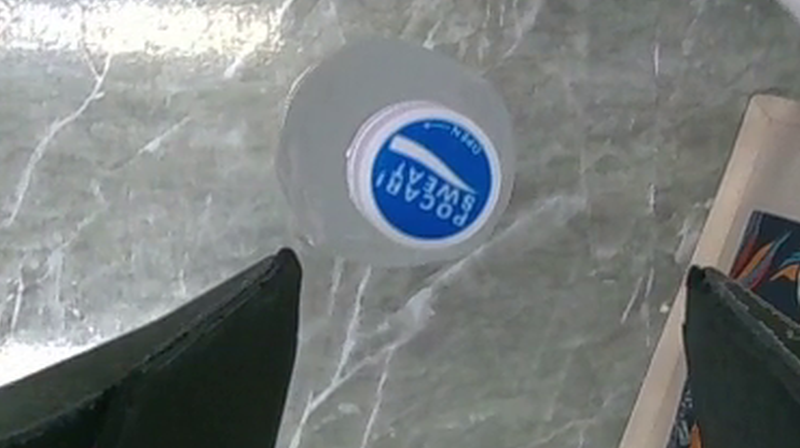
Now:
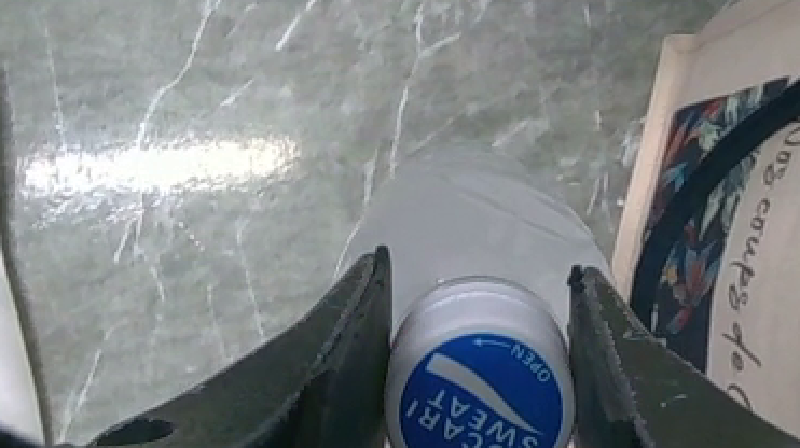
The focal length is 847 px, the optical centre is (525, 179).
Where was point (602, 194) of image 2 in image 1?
[644, 297]
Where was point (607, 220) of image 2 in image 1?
[644, 330]
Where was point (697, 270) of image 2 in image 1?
out of view
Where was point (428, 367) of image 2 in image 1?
moved
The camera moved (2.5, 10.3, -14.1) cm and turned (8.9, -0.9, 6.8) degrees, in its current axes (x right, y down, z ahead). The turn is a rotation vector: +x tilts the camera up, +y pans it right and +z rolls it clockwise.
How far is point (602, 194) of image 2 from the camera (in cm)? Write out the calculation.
In image 1: (644, 297)
Lens distortion: small
Without the rotation = (644, 297) rotated by (-8.9, 0.9, -6.8) degrees = (683, 419)
Disparity in y = 419 − 194 = 225 px
Pixels from centre = 419 − 179 = 240 px
Depth = (focal length × move down − pixels from centre × move ahead) / disparity = (847 × 10.3 − 240 × (-14.1)) / 225 = (8724.1 − (-3384)) / 225 = 12108.1 / 225 = 53.8 cm
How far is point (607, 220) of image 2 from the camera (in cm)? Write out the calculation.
In image 1: (644, 330)
Lens distortion: small
Without the rotation = (644, 330) rotated by (-8.9, 0.9, -6.8) degrees = (688, 454)
Disparity in y = 454 − 220 = 234 px
Pixels from centre = 454 − 179 = 275 px
Depth = (focal length × move down − pixels from centre × move ahead) / disparity = (847 × 10.3 − 275 × (-14.1)) / 234 = (8724.1 − (-3877.5)) / 234 = 12601.6 / 234 = 53.9 cm
